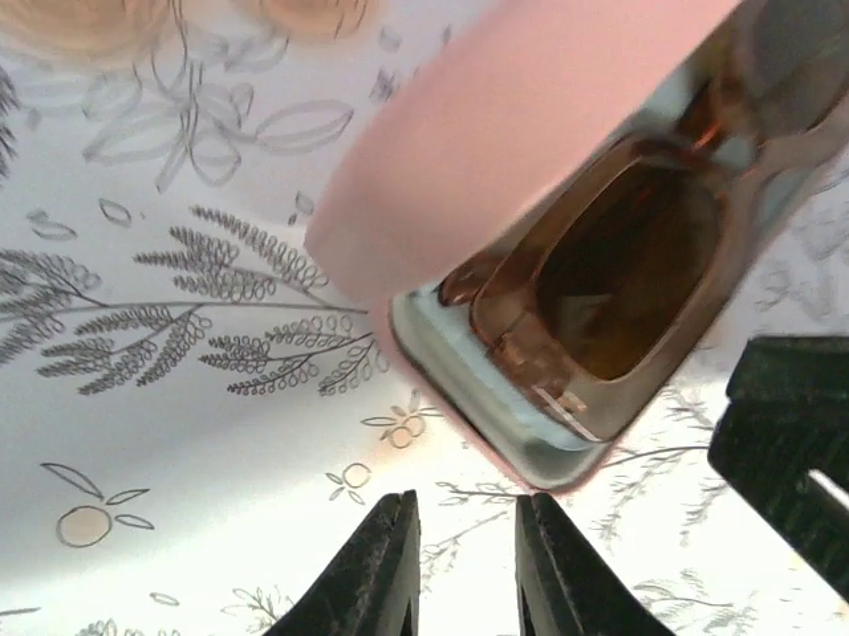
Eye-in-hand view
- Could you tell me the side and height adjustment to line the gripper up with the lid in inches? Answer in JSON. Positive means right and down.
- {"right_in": 0.1, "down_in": -2.6}
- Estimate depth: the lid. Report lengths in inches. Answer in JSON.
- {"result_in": 1.8}
